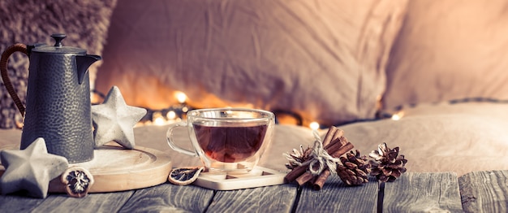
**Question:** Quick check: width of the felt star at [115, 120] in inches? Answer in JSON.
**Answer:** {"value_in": 2.5}

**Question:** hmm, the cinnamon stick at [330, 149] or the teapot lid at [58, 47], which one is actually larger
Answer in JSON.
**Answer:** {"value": "cinnamon stick"}

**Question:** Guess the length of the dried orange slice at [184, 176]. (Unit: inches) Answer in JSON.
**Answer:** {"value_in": 1.6}

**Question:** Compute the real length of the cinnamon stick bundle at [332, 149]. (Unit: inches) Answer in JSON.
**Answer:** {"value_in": 3.1}

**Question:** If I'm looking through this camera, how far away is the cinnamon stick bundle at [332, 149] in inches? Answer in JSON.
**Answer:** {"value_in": 44.5}

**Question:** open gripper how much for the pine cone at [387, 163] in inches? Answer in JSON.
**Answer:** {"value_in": 1.6}

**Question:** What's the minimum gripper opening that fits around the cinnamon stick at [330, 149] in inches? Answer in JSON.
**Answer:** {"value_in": 0.5}

